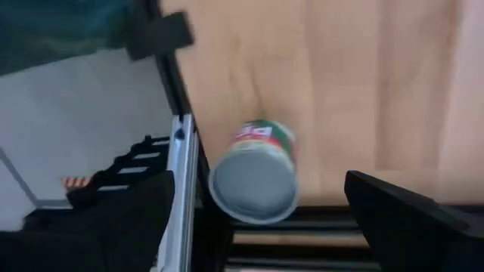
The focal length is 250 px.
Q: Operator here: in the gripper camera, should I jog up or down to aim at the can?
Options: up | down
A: down
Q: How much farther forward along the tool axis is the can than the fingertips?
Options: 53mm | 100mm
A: 53mm
